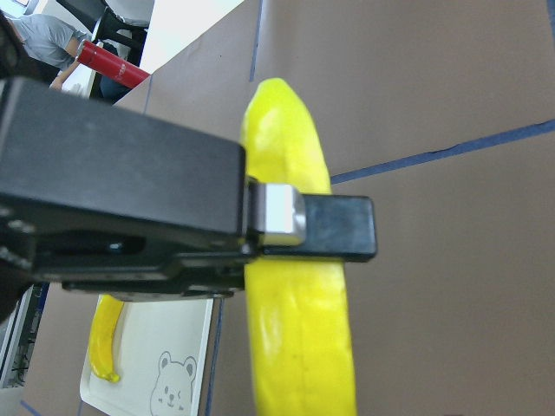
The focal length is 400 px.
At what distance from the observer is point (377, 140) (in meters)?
0.419

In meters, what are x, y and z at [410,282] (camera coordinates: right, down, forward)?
(0.115, 0.067, 0.350)

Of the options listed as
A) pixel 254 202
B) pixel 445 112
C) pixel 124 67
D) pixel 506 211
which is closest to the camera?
pixel 254 202

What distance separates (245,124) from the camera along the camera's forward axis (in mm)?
128

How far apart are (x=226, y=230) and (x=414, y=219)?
0.309 meters

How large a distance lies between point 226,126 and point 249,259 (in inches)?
22.43

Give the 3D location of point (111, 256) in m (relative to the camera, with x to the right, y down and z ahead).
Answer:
(-0.044, 0.013, 0.105)

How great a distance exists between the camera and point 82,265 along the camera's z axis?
0.344 feet

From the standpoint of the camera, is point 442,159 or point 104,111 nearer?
point 104,111

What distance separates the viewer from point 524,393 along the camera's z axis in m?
0.270

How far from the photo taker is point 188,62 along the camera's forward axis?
835 mm

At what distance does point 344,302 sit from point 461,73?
0.340 m

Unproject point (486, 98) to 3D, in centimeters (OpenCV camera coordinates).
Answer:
(17.9, -9.4, 34.6)

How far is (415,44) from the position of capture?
41.8 centimetres

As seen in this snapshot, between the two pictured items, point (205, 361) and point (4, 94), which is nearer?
point (4, 94)

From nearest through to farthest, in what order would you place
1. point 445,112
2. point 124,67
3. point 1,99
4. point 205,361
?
point 1,99 → point 445,112 → point 205,361 → point 124,67

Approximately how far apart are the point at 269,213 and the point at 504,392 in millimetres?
271

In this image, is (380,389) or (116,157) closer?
(116,157)

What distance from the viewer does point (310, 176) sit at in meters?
0.115

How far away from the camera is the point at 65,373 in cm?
84.6

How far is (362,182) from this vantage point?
418mm

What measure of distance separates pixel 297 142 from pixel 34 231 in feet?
0.229
